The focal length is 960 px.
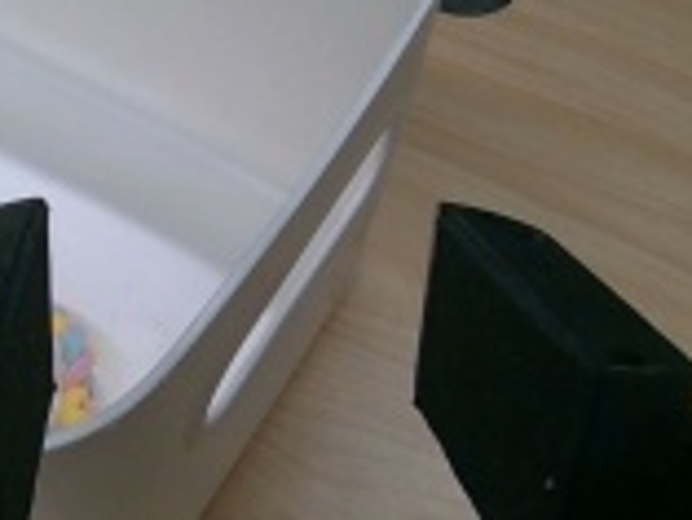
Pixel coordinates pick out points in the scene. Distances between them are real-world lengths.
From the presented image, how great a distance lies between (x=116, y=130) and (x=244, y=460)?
0.13 metres

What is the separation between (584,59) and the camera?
0.40 meters

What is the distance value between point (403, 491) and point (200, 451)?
0.10 m

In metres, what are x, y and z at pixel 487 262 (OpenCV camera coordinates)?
(0.013, 0.000, 0.094)

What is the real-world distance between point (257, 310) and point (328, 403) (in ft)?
0.43

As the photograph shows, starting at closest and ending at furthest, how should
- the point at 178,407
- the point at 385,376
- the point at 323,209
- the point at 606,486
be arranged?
1. the point at 606,486
2. the point at 178,407
3. the point at 323,209
4. the point at 385,376

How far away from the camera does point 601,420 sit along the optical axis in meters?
0.08

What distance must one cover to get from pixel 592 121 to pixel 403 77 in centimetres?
18.7

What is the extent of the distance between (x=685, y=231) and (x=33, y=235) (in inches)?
12.04

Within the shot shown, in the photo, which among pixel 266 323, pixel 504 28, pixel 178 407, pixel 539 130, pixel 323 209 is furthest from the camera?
pixel 504 28

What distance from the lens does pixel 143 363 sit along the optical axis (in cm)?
30.5

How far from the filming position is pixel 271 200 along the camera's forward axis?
0.34 metres

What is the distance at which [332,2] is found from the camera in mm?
271

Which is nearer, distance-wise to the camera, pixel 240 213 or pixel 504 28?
pixel 240 213

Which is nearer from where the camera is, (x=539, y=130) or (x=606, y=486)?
(x=606, y=486)

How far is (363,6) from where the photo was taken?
0.27 meters

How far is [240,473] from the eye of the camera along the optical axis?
11.57 inches

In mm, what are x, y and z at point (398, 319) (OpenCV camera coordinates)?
(16, 20, 329)

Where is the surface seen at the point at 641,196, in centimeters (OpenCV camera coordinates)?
(10.2, -2.3, 36.6)

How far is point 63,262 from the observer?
0.32 m

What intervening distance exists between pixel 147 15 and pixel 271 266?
0.17m

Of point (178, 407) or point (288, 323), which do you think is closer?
point (178, 407)

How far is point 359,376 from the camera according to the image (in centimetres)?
31.6
